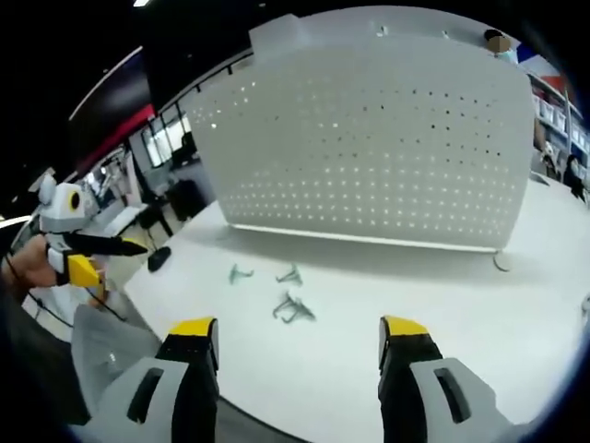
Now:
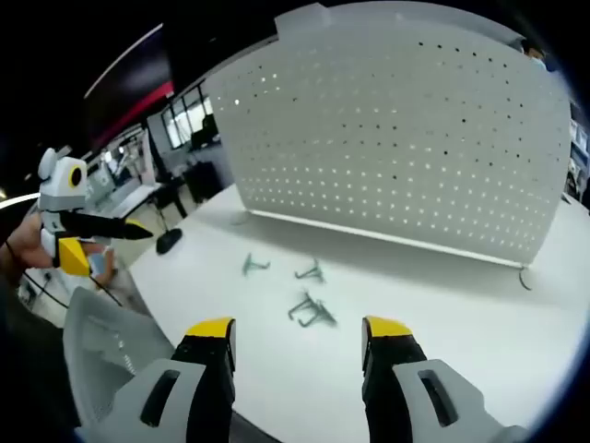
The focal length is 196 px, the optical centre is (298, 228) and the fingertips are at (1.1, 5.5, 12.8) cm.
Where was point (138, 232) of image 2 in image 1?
[135, 248]
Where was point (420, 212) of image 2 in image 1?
[396, 213]
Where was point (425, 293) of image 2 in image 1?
[401, 286]
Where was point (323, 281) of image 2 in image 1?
[301, 283]
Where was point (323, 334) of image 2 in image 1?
[304, 328]
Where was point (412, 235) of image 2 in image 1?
[390, 235]
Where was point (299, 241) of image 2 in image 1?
[280, 250]
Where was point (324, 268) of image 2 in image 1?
[301, 270]
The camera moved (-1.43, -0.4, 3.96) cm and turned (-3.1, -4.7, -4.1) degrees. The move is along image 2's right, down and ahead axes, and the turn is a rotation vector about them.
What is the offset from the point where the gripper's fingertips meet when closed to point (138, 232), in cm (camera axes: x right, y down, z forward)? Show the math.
In image 1: (135, 248)
Lens distortion: too large to triangulate
Depth by eye ~ 20.8 cm
Right of the camera ~ -22.6 cm
Down from the camera ~ 0.5 cm
From the fingertips = (right, down, depth) - fingertips = (-22.6, 0.5, 20.8) - (1.1, 5.5, 12.8) = (-23.7, -5.0, 8.0) cm
Between the fingers? no
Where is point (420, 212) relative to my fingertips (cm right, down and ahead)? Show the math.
In image 1: (396, 213)
Lens distortion: too large to triangulate
Depth by eye ~ 27.6 cm
Right of the camera ~ 20.1 cm
Down from the camera ~ -2.6 cm
From the fingertips = (right, down, depth) - fingertips = (20.1, -2.6, 27.6) - (1.1, 5.5, 12.8) = (19.0, -8.1, 14.8) cm
Between the fingers? no
